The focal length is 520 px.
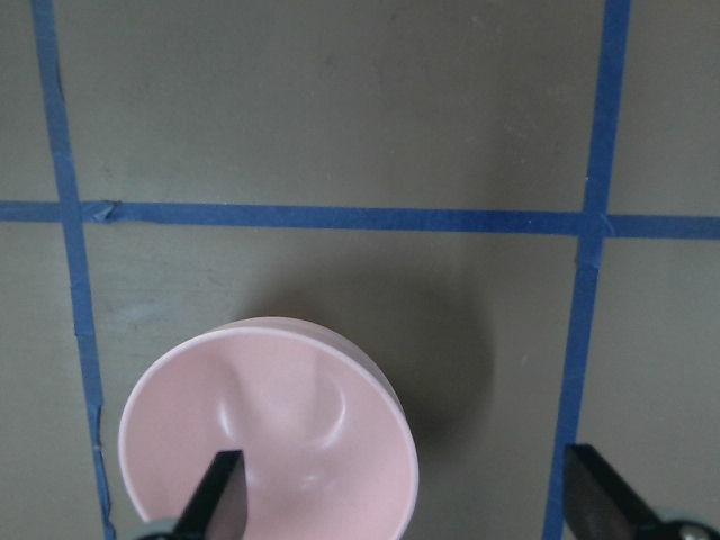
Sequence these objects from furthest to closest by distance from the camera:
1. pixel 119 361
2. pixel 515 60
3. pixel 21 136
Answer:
pixel 119 361 → pixel 21 136 → pixel 515 60

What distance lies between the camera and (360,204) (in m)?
0.22

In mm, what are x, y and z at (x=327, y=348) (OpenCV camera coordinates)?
(-12, 27, 183)

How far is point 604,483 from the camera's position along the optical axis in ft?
0.40

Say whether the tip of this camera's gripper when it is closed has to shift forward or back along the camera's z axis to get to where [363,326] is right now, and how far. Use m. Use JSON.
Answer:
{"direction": "forward", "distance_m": 0.079}

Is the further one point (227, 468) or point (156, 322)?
point (156, 322)

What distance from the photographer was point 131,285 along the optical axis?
245mm

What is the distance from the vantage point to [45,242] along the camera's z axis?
0.24 m

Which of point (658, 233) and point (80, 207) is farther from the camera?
point (80, 207)

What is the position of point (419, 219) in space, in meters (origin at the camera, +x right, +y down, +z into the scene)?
(0.025, -0.022, 0.224)

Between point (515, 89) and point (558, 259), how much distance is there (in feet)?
0.24

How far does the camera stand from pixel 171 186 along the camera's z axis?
0.23 m

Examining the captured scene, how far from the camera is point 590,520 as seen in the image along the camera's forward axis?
12.9 cm

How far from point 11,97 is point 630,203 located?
26.8cm

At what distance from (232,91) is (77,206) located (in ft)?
0.30

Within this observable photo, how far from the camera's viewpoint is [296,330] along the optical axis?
0.19 metres

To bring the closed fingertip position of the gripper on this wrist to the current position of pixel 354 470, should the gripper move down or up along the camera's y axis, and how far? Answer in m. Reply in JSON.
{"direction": "down", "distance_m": 0.034}

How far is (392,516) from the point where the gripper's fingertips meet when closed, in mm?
66

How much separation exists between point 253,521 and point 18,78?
0.22 metres

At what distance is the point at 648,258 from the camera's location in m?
0.22

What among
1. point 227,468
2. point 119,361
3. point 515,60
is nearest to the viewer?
point 227,468

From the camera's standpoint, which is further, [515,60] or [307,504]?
[307,504]

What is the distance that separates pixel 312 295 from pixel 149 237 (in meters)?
0.08

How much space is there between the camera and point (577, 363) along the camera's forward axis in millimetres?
234

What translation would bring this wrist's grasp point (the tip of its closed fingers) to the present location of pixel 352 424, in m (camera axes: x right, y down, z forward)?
(-0.016, 0.013, 0.081)

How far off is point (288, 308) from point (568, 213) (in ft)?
0.42

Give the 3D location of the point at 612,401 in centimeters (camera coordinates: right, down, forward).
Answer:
(11.4, 5.9, 23.7)
